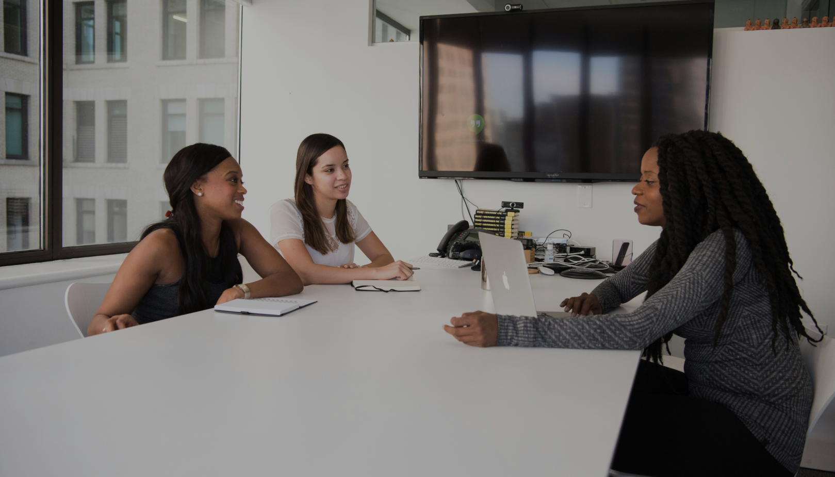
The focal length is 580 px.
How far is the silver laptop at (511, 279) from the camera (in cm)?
141.1
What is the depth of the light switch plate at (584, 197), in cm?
348.2
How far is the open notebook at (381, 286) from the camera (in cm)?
199.1
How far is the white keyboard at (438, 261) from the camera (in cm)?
271.1
